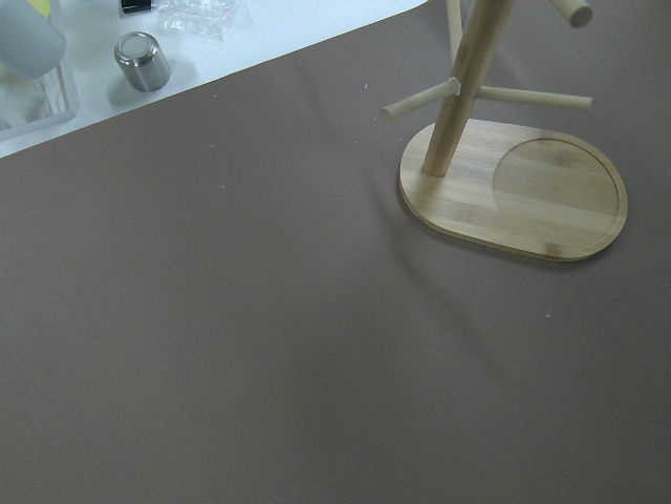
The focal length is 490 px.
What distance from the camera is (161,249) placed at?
46.2 cm

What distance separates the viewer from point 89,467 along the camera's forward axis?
1.292 ft

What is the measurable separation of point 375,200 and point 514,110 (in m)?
0.183

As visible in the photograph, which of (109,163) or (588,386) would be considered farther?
(109,163)

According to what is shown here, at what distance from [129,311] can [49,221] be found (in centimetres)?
12.9

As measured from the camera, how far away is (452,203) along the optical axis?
1.536ft

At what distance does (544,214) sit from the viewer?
0.464 m

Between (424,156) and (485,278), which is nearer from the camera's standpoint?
(485,278)

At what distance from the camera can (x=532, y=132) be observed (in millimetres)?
497

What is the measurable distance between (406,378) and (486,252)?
14.2 cm

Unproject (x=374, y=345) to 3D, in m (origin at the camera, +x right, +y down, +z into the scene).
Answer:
(0.035, 0.081, 0.428)

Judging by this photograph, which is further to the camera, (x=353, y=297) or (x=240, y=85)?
(x=240, y=85)

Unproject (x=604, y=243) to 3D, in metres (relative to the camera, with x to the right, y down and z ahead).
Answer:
(0.251, -0.010, 0.455)

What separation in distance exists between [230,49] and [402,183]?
360mm

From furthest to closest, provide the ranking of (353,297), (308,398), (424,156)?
(424,156), (353,297), (308,398)

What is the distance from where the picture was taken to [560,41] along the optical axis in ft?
1.802

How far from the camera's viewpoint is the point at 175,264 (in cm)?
45.7

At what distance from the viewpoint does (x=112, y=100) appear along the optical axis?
0.646m

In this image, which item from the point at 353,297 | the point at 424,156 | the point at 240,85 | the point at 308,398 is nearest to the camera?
the point at 308,398

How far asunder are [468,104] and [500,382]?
23.2 cm

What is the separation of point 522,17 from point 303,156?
311 millimetres

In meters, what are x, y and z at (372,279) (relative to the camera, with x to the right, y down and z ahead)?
(0.034, 0.024, 0.450)

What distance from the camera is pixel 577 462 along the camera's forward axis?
1.292 ft
